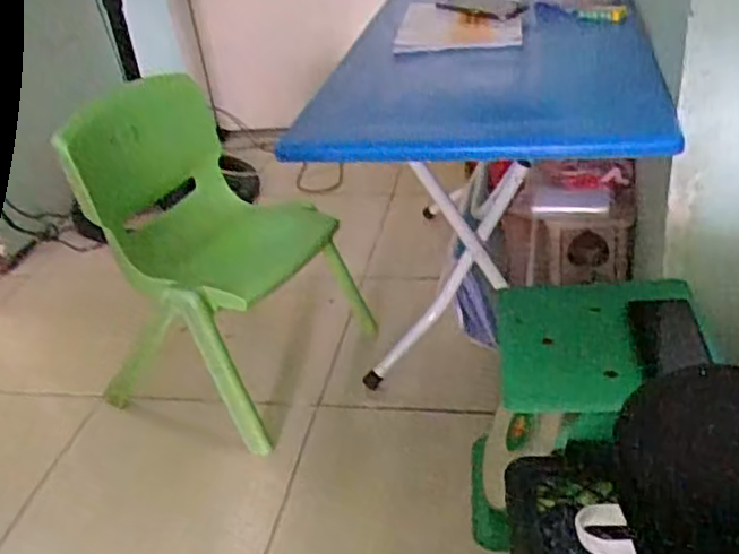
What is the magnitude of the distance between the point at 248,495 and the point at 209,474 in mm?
108

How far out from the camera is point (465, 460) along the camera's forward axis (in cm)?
120.1

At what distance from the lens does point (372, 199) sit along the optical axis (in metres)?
1.992

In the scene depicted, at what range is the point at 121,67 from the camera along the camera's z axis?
77.70 inches

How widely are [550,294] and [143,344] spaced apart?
69.3 cm

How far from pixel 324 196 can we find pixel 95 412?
2.813 ft

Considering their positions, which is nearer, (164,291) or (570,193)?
(164,291)

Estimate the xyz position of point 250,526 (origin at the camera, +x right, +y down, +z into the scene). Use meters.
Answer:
(-0.171, 0.358, 1.083)

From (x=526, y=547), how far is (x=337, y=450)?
0.454 m

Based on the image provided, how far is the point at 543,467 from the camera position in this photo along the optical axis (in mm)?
886

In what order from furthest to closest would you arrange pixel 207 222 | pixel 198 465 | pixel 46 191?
pixel 46 191, pixel 207 222, pixel 198 465

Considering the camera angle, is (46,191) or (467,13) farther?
(46,191)

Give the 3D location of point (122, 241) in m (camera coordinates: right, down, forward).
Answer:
(-0.408, -0.059, 1.248)

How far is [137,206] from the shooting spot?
1.360 metres

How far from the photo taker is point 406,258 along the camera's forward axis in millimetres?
2066

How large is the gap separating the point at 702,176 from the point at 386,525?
2.134 feet

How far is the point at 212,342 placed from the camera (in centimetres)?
116.2

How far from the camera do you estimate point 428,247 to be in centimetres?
201.8

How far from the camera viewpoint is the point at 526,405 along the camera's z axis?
0.878m

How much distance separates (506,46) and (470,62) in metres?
0.069

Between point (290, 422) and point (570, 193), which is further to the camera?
point (570, 193)

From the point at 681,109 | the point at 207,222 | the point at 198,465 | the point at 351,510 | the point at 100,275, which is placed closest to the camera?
the point at 681,109

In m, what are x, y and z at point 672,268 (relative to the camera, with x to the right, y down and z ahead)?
(0.409, -0.011, 1.017)
